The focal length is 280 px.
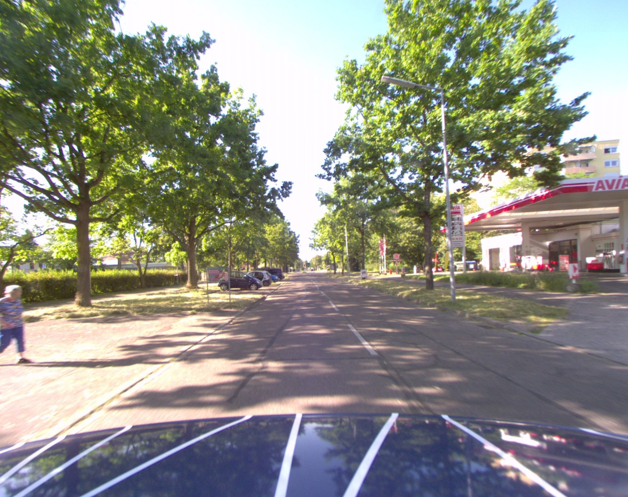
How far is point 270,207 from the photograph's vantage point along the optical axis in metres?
23.7

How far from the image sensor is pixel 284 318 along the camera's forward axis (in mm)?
9733

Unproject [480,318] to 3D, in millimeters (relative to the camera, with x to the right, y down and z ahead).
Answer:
(4840, 2081, 8473)

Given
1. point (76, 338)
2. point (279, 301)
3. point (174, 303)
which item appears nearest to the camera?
point (76, 338)

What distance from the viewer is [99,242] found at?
73.3 ft

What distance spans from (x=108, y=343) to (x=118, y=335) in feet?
2.99

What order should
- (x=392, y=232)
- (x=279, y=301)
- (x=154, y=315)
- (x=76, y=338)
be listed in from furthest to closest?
(x=392, y=232) > (x=279, y=301) > (x=154, y=315) > (x=76, y=338)

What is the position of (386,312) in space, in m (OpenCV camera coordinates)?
(2.62, 2.36, 10.44)

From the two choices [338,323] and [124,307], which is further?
[124,307]

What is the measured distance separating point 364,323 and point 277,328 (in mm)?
2592

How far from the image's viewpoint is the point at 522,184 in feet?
174

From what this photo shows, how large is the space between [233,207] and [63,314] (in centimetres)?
1055

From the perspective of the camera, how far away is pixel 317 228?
6438 cm

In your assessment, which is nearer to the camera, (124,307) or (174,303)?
(124,307)

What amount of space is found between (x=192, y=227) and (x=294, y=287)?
401 inches

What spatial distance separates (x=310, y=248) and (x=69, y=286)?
51418 mm

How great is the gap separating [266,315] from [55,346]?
6.25 metres

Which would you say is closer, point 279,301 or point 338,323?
point 338,323

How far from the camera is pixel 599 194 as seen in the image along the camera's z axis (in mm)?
16946

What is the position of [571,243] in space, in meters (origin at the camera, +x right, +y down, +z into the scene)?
(25.12, -0.31, 29.48)

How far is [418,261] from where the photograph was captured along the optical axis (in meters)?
49.0

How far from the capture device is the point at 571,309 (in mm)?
9555

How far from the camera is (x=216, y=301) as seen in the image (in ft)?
46.2
